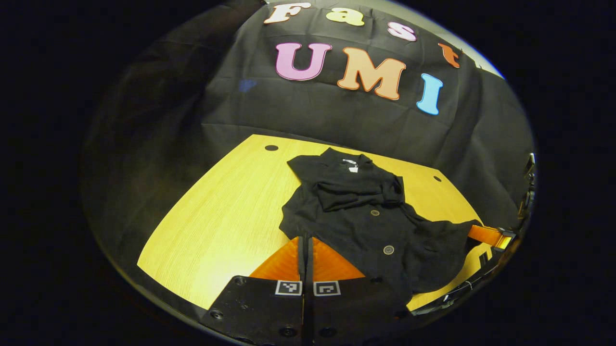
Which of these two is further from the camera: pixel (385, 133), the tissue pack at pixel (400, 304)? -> can't see any tissue pack
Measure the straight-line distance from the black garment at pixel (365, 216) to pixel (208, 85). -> 1.027 meters
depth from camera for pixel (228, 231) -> 0.221 meters
